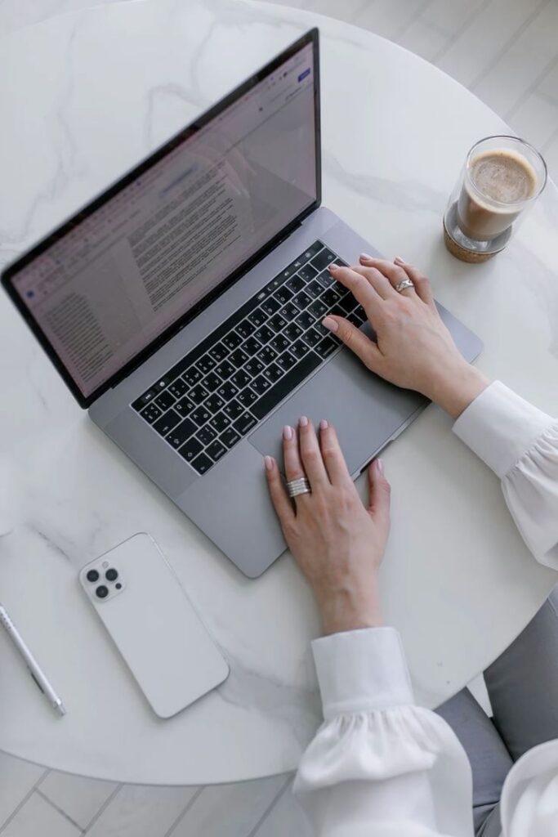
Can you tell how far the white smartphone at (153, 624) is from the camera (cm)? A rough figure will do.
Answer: 105
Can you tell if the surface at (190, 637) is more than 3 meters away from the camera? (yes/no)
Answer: No
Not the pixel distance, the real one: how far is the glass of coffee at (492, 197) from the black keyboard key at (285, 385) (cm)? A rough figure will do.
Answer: 29
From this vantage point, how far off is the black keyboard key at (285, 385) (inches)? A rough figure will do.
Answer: 44
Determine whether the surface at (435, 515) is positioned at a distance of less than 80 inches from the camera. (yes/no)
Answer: Yes
